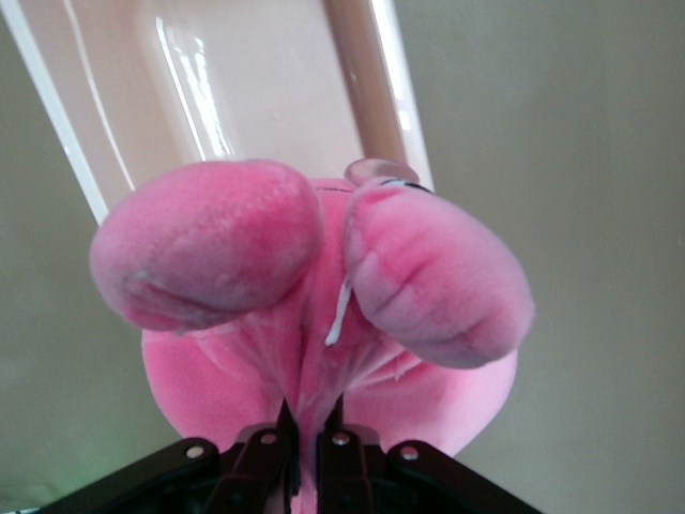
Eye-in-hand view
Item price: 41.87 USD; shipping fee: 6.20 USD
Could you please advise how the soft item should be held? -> Gently but securely, without tearing the fabric
Find the depth of the box near (269, 87). Reply in plain English. -> Looking through the camera, the box near (269, 87) is about 383 mm away.
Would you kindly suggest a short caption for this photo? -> Gripper holding a pink plush toy
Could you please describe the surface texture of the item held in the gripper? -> It has a soft, fuzzy, plush-like surface with some creases.
Does the camera see the spot at (263, 394) from a shorter distance than the toy near (215, 241)? (yes/no) -> no
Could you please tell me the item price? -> 41.87 USD
